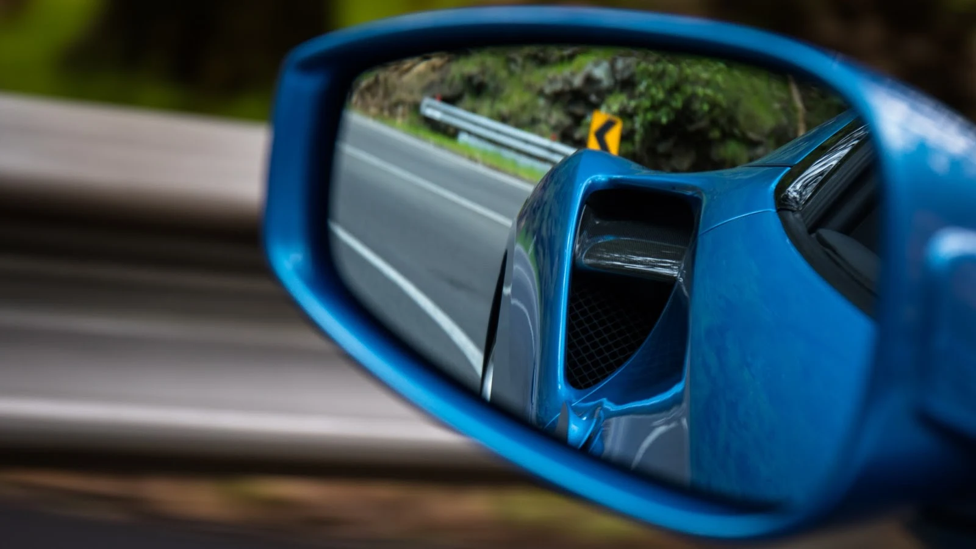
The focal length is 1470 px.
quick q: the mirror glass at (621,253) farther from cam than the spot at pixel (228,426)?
no
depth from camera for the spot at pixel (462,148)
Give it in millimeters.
It's about 471 mm away.
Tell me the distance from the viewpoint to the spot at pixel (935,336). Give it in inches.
11.6 in or so.
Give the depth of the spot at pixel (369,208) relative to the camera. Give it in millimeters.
Maybe 533 mm.
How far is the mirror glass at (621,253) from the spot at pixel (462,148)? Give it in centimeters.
I get 6.3 cm.
